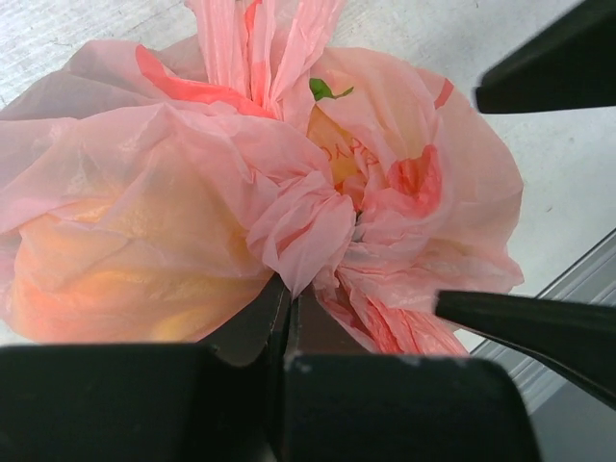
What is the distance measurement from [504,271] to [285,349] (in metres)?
0.132

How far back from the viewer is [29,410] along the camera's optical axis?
3.0 cm

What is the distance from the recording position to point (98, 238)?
0.120 metres

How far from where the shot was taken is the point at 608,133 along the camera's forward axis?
1.015 ft

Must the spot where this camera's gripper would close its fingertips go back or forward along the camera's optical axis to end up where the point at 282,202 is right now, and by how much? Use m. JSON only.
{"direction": "back", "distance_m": 0.021}

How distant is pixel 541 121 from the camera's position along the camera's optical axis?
289mm

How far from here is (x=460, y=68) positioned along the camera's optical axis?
0.868ft

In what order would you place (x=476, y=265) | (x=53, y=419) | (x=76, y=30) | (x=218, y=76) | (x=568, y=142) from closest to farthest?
(x=53, y=419) < (x=218, y=76) < (x=476, y=265) < (x=76, y=30) < (x=568, y=142)

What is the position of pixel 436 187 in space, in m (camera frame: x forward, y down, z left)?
(0.146, -0.019, -0.050)

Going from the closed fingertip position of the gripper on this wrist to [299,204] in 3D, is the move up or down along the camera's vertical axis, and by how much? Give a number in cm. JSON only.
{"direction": "up", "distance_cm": 2.8}

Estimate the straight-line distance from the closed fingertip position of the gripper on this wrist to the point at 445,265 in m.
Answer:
0.064

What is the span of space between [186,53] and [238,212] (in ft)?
0.424

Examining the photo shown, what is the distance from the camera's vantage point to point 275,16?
14.6 cm

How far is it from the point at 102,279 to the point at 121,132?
0.165ft

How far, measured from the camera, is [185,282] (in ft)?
0.443

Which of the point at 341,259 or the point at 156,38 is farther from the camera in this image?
the point at 156,38

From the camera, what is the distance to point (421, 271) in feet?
0.501

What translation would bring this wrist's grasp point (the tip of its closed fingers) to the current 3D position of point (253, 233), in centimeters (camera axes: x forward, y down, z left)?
(-2.0, -1.8, 1.3)

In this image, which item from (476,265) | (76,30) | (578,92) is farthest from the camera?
(76,30)

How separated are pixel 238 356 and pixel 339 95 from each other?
0.428 ft

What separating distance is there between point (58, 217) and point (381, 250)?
109mm

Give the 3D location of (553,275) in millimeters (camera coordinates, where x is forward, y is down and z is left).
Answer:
(315, 34, -209)

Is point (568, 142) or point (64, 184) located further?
point (568, 142)

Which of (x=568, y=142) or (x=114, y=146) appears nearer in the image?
(x=114, y=146)

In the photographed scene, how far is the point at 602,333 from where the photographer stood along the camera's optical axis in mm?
72

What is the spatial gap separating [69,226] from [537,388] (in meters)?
0.376

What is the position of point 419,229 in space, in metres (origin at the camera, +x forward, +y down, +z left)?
(0.141, -0.002, -0.042)
